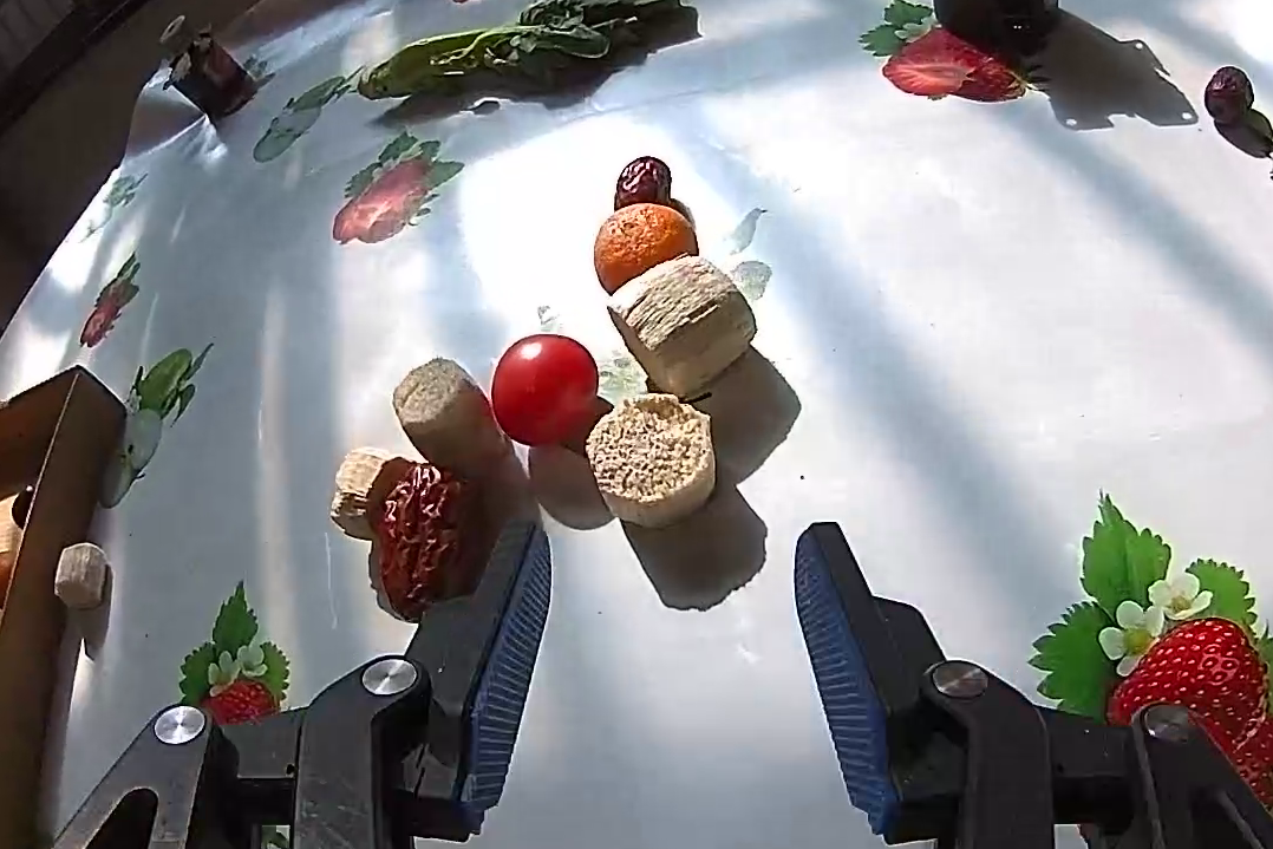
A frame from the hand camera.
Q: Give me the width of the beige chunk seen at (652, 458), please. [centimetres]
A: roughly 3.0 centimetres
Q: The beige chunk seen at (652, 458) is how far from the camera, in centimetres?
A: roughly 17.4 centimetres
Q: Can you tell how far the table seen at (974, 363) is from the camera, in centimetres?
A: roughly 18.4 centimetres
